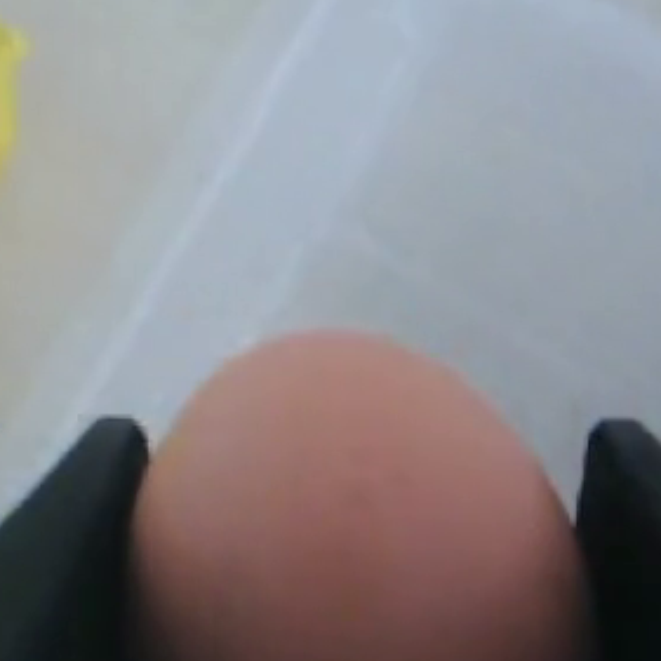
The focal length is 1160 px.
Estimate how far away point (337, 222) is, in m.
0.240
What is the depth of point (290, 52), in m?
0.250
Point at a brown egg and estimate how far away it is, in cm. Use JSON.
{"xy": [365, 619], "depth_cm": 8.8}
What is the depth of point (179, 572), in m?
0.094
